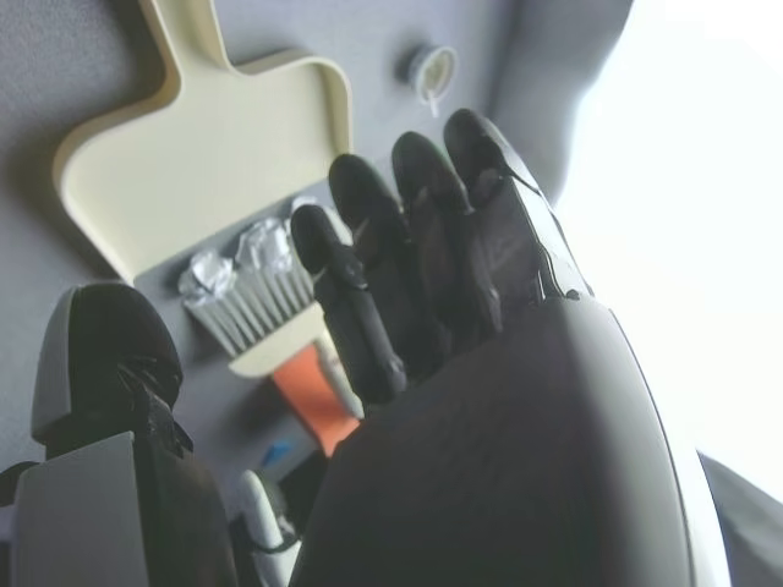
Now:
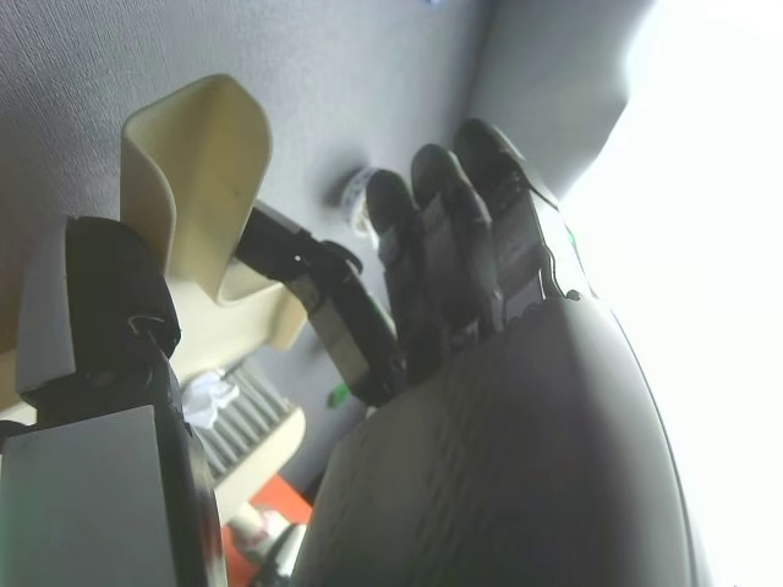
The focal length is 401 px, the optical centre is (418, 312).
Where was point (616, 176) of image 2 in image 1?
[646, 58]
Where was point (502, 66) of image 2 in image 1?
out of view
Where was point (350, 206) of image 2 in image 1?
[415, 74]
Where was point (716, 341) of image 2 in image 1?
[752, 223]
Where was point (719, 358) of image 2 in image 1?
[757, 242]
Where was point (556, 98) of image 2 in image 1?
out of view
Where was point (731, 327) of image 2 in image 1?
[764, 204]
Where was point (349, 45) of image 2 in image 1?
out of view
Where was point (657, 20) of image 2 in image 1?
out of view
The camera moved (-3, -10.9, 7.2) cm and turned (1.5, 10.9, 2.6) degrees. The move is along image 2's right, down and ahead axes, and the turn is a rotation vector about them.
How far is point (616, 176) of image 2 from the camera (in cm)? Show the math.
Match in image 1: (646, 58)
Lens distortion: small
Without the rotation = (646, 58) rotated by (-1.5, -10.9, -2.6) degrees = (541, 84)
Shift in y = 84 - 176 = -92 px
Pixels from centre = 84 - 312 = -228 px
Depth = (focal length * move down - pixels from centre * move ahead) / shift = (401 * (-10.9) - (-228) * 7.2) / (-92) = (-4370.9 - (-1641.6)) / (-92) = -2729.3 / (-92) = 29.7 cm
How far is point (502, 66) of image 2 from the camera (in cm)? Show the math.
Match in image 1: out of view, so can't triangulate
Depth: about 26.3 cm
